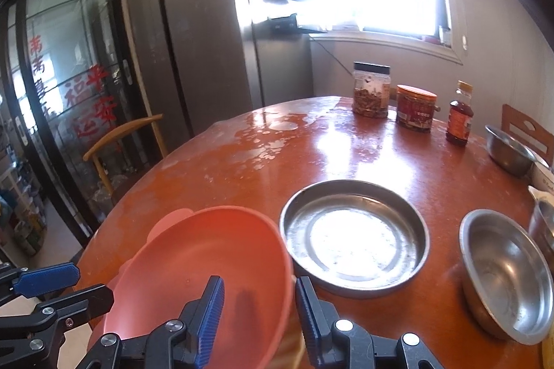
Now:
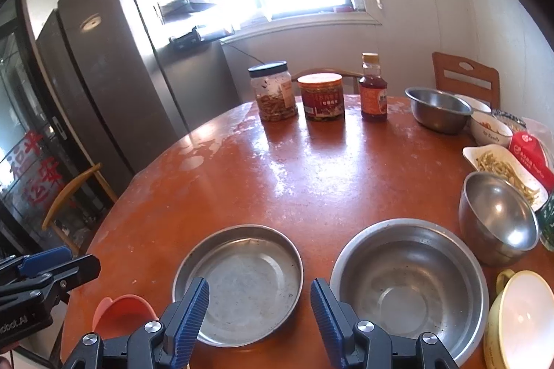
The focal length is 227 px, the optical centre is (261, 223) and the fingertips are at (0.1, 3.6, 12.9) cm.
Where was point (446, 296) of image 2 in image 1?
[521, 290]
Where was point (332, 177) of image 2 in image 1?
[414, 179]
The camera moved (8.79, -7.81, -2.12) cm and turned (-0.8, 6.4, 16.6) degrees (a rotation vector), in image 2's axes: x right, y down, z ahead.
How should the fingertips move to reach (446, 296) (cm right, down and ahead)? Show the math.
In image 1: (521, 290)
Lens distortion: too large to triangulate
Depth ≈ 15.2 cm
Right of the camera ≈ 17.3 cm
Down from the camera ≈ 6.8 cm
Offset = (right, down, depth) - fingertips = (17.3, 6.8, 15.2) - (0.1, 3.6, 12.9) = (17.2, 3.2, 2.3) cm
Between the fingers? no
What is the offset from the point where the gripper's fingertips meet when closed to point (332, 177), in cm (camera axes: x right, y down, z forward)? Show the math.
In image 1: (414, 179)
Lens distortion: too large to triangulate
Depth ≈ 31.6 cm
Right of the camera ≈ 10.3 cm
Down from the camera ≈ -6.7 cm
Offset = (right, down, depth) - fingertips = (10.3, -6.7, 31.6) - (0.1, 3.6, 12.9) = (10.2, -10.3, 18.7) cm
Between the fingers? no
